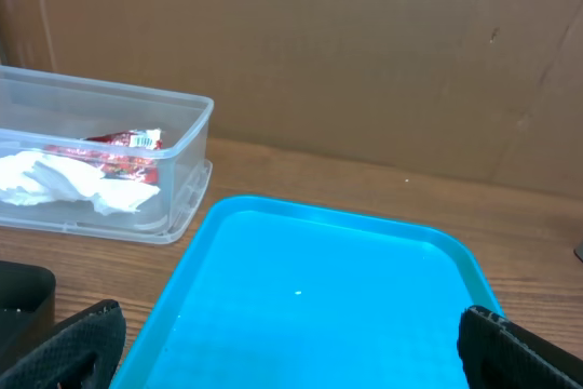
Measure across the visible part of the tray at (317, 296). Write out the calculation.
Physical size ~ 30.9 cm
Opposite edges: (163, 292), (491, 292)
Apparent size = 491 - 163 = 328 px
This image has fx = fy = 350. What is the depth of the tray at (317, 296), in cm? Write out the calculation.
Distance from the camera = focal length * physical size / apparent size = 350 * 30.9 / 328 = 33.0 cm
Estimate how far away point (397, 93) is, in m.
0.552
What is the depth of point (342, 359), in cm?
27.4
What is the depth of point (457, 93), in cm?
54.4
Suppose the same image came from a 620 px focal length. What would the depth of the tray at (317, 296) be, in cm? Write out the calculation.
Distance from the camera = focal length * physical size / apparent size = 620 * 30.9 / 328 = 58.4 cm
